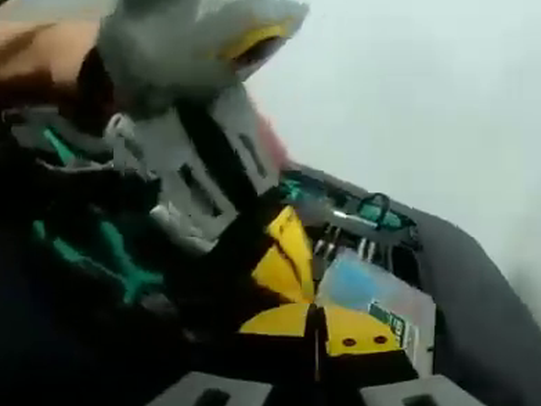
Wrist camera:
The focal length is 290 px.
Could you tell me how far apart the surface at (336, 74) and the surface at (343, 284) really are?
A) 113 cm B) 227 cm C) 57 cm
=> C
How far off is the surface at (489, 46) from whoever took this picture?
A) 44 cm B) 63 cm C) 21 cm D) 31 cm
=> A
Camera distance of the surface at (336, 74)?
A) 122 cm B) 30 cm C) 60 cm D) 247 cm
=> C
